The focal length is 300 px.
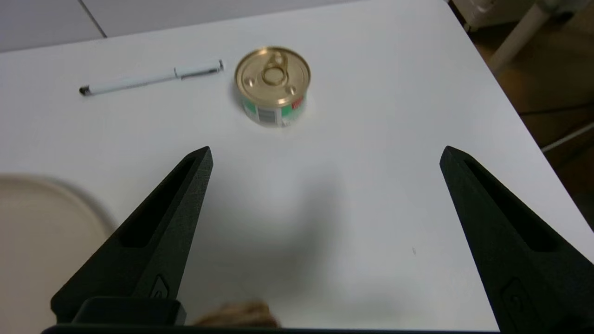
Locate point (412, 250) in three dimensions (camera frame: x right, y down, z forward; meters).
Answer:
(0.091, 0.064, 0.244)

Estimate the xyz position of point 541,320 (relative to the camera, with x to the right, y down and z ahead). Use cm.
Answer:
(5.8, 3.6, 7.1)

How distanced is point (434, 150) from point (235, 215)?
0.629 feet

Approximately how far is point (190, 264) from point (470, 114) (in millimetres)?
297

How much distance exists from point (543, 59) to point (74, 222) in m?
1.614

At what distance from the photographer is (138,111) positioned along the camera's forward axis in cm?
29.1

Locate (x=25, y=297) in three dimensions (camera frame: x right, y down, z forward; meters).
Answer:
(-0.196, 0.090, 0.215)

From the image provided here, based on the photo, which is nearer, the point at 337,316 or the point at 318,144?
the point at 337,316

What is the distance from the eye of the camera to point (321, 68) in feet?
1.061

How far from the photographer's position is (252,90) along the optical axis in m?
0.263

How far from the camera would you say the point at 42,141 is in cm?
27.3

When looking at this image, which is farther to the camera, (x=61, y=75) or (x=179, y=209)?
(x=61, y=75)

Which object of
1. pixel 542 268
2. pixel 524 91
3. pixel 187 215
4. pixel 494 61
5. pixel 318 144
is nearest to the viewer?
pixel 542 268

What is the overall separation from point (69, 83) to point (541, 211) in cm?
46.3

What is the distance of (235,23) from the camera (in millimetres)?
348

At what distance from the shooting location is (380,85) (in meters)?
0.317

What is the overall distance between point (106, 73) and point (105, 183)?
127 millimetres

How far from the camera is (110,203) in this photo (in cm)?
25.1

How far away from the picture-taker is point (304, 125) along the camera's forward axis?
0.291 metres

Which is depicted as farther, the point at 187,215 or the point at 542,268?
the point at 187,215

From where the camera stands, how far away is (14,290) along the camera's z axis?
8.52 inches

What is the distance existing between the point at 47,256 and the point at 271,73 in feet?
0.748

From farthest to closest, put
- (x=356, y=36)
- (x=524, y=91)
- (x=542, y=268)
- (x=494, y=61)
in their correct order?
(x=524, y=91)
(x=494, y=61)
(x=356, y=36)
(x=542, y=268)
